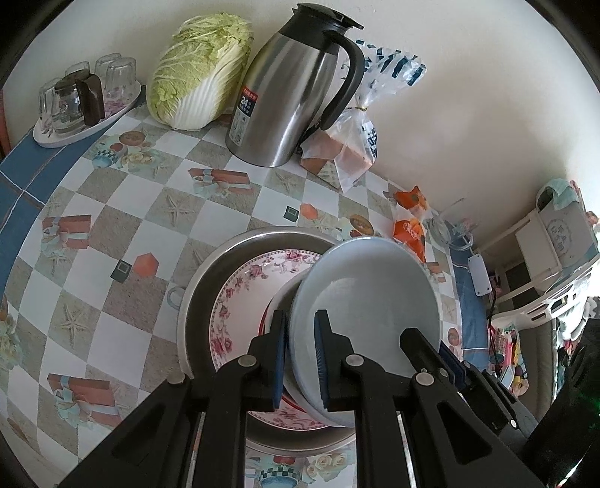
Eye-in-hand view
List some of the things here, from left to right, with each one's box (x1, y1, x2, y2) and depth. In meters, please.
stainless steel basin: [177, 226, 355, 456]; 0.182 m
pink floral plate: [209, 249, 325, 431]; 0.213 m
bread in plastic bag: [300, 39, 426, 192]; 0.335 m
orange snack packet: [393, 217, 426, 263]; 0.391 m
orange snack packet: [394, 185, 429, 221]; 0.460 m
clear glass cup: [428, 198, 479, 251]; 0.481 m

